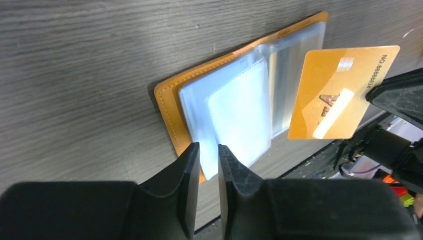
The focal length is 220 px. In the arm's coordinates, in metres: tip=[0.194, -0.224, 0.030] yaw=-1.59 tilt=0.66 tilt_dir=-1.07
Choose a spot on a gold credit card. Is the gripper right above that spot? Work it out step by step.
Gold credit card: at (339, 95)
Going straight down, the gripper lands at: (199, 139)
Error right in the picture ≈ 0.090 m
Error up in the picture ≈ 0.029 m
Picture right, in the arm's axes = (cos(yaw), sin(yaw)) = (cos(-1.59), sin(-1.59)) = (-0.019, -1.000)
Picture up, in the arm's axes = (-sin(yaw), cos(yaw)) = (1.000, -0.019)
Move = error right · picture right + error up · picture up = 0.090 · (-0.019, -1.000) + 0.029 · (1.000, -0.019) = (0.027, -0.091) m
Goal = tip + move = (0.194, -0.224) + (0.027, -0.091) = (0.221, -0.315) m
Distance to move = √(0.027² + (-0.091)²) = 0.095 m
Lined up (within 0.02 m)? 0.095 ≥ 0.02, so no
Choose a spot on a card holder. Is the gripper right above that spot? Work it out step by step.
Card holder: at (167, 107)
Going straight down, the gripper lands at: (199, 139)
Error right in the picture ≈ -0.020 m
Error up in the picture ≈ 0.031 m
Picture right, in the arm's axes = (cos(yaw), sin(yaw)) = (cos(-1.59), sin(-1.59)) = (-0.019, -1.000)
Picture up, in the arm's axes = (-sin(yaw), cos(yaw)) = (1.000, -0.019)
Move = error right · picture right + error up · picture up = -0.020 · (-0.019, -1.000) + 0.031 · (1.000, -0.019) = (0.031, 0.019) m
Goal = tip + move = (0.194, -0.224) + (0.031, 0.019) = (0.225, -0.205) m
Distance to move = √(0.031² + 0.019²) = 0.036 m
Lined up (within 0.02 m)? 0.036 ≥ 0.02, so no
